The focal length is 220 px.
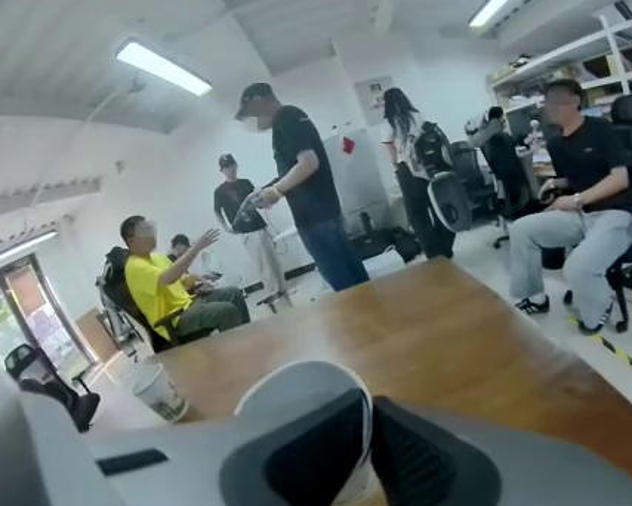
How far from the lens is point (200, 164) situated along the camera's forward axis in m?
3.081

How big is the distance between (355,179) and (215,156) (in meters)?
2.030

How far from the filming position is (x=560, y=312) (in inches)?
30.02

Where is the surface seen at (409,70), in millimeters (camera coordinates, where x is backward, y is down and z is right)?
(-2308, -2406, 1063)

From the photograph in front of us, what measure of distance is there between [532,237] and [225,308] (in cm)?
181.6

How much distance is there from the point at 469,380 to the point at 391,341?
13.2cm

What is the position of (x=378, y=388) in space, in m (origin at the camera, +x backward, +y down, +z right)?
(-0.230, 0.162, 0.069)

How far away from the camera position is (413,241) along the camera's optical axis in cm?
226.7

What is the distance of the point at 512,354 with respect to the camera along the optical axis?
174 mm

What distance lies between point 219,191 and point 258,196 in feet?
4.783

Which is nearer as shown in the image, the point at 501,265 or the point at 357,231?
the point at 501,265

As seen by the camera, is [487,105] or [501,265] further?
[487,105]

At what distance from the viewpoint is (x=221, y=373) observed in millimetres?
407

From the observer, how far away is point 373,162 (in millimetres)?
2350

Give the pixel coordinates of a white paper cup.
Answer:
(308, 394)

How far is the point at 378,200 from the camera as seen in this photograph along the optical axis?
2.438m

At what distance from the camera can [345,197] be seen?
2446 mm
